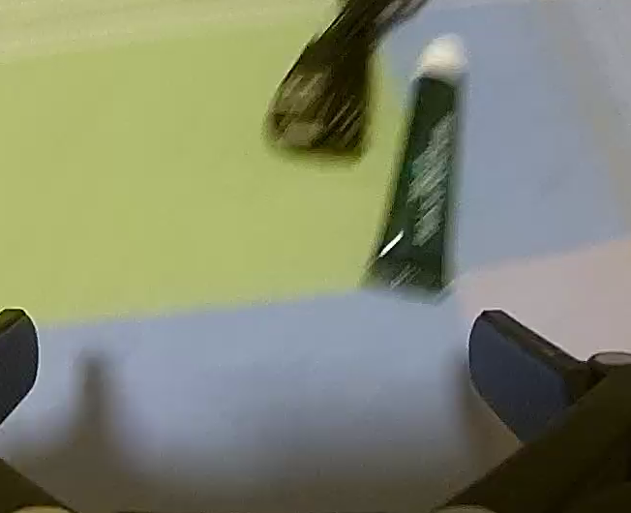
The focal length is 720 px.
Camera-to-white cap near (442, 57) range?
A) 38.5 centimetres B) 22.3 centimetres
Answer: B
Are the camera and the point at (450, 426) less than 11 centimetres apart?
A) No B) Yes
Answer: A
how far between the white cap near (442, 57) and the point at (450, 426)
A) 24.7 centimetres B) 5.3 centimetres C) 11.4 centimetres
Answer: C
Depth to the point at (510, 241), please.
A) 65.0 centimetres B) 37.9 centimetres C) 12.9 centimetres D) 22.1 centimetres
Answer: D
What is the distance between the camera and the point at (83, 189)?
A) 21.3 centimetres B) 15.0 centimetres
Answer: A
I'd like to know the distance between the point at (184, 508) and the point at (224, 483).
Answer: 1.3 centimetres
